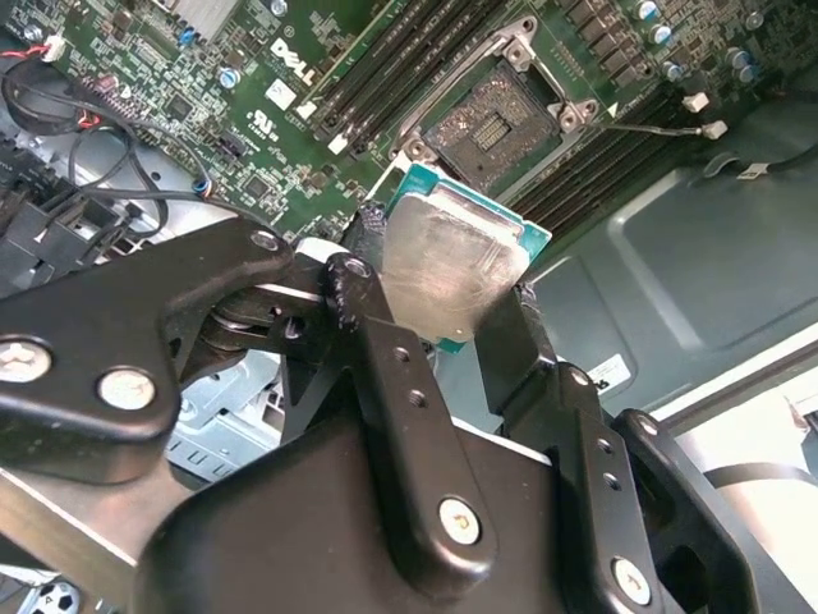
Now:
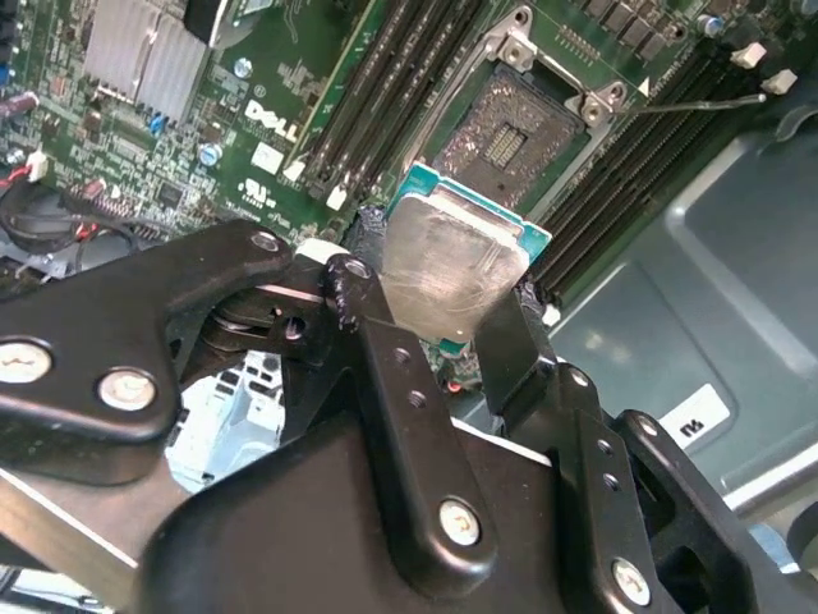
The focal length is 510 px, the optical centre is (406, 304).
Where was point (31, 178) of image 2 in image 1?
[45, 58]
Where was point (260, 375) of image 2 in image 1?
hidden
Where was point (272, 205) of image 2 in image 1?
[275, 139]
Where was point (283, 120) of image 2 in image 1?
[303, 63]
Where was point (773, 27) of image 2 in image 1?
[717, 85]
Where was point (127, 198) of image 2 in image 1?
[136, 101]
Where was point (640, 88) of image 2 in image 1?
[609, 110]
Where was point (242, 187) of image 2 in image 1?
[250, 116]
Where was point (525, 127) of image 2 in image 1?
[511, 119]
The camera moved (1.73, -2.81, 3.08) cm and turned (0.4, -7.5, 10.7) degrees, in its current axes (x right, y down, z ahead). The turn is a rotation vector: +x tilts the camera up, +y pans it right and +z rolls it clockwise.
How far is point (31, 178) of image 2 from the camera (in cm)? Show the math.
Same point in image 1: (45, 58)
Lens distortion: small
With the camera's turn undone = (45, 58) rotated by (-0.4, 7.5, -10.7) degrees = (103, 142)
Shift in x = 103 - 31 = 72 px
Pixels from centre = 103 - 406 = -303 px
Depth = (focal length * move right - pixels from centre * move ahead) / shift = (510 * 1.73 - (-303) * 3.08) / 72 = (882.3 - (-933.24)) / 72 = 1815.54 / 72 = 25.2 cm
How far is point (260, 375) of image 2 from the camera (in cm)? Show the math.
Same point in image 1: hidden, so can't triangulate
Depth by eye ≈ 33.0 cm
